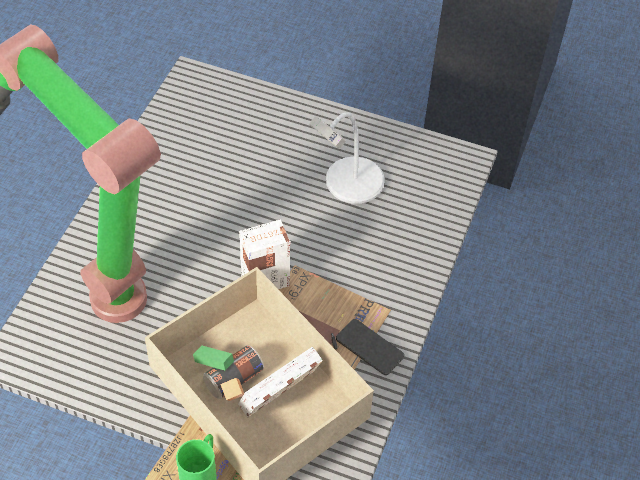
1. How far from pixel 404,408 is the mug near 196,460? Measure in feet. Roughly is fine. Just the number.
4
2. Estimate the distance from the camera to the mug near 196,460. Measure in feet. Roughly is fine. Just the number.
8
3. How far away from the viewer does the phone near 370,346 sit? Measure in feet. Roughly is fine. Just the number.
8
4. how far away is pixel 128,201 from the camera in this shot
Measure in feet. Roughly is fine. Just the number.
7
5. Not the pixel distance, the real one: how far is the box near 267,252 from the phone near 370,346? Measure in feet. Roughly is fine. Just the number.
1
6. Depth to pixel 213,442, please. Measure in feet. Roughly is fine. Just the number.
8
7. Is it more than 10 ft from the camera to the box near 267,252? (yes/no)
no
